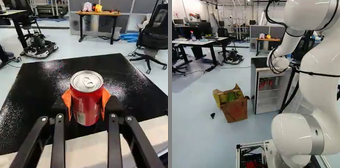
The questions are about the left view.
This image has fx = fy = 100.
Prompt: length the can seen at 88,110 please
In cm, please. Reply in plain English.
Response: Judging from the image, the can seen at 88,110 is about 11.0 centimetres long.

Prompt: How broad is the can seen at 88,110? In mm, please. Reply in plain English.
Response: The real-world width of the can seen at 88,110 is close to 49 millimetres.

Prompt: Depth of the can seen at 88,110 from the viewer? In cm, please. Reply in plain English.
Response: The depth of the can seen at 88,110 is 17.3 centimetres.

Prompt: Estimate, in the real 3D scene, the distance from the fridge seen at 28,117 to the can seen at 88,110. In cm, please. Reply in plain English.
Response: The segment joining the fridge seen at 28,117 and the can seen at 88,110 has a length of 16.3 centimetres.

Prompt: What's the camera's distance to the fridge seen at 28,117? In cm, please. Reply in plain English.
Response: From the viewpoint of this photo, the fridge seen at 28,117 is 24.0 centimetres away.

